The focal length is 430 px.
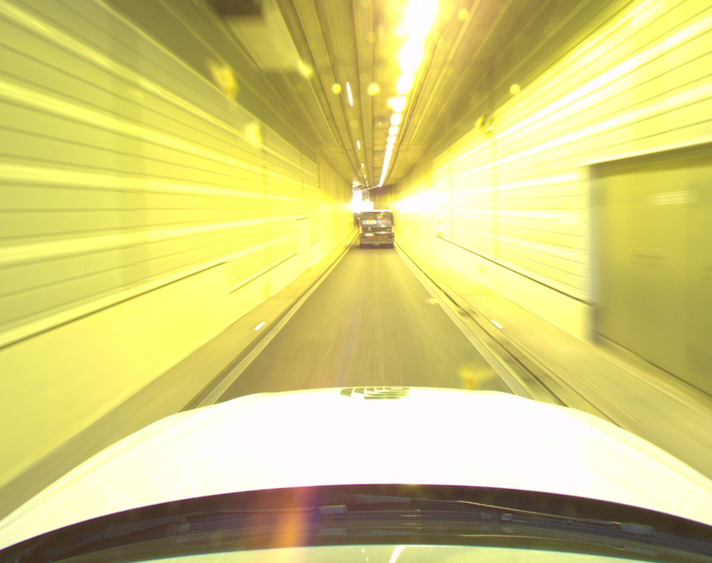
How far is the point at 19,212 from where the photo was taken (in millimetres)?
2752

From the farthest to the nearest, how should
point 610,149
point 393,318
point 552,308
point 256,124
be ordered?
point 256,124, point 393,318, point 552,308, point 610,149

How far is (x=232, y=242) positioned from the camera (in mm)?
6852

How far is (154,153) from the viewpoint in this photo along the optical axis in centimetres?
439

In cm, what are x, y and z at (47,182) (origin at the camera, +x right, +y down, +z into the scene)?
(-216, -70, 299)

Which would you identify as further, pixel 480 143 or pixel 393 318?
pixel 480 143

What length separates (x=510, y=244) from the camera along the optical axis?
26.0 ft

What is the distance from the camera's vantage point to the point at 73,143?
320 centimetres

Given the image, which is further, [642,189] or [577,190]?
[577,190]

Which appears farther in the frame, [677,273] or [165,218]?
[165,218]

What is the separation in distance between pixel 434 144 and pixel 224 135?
11643 mm

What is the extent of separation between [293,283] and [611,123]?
28.0ft

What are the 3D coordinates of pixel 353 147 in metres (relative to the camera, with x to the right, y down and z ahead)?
(-0.12, -5.78, 17.93)

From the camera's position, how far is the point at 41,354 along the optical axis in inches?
118

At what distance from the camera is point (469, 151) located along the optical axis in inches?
421

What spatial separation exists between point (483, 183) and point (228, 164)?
578 cm

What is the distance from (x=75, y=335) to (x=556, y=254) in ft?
18.6

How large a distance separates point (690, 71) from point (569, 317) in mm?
3342

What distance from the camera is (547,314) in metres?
6.46

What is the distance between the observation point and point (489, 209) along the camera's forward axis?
9.25 meters

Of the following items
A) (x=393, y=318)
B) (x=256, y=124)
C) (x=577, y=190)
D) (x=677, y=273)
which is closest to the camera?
(x=677, y=273)

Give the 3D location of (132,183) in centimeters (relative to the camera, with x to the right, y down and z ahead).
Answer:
(-212, -93, 404)

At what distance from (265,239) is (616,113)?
669 cm
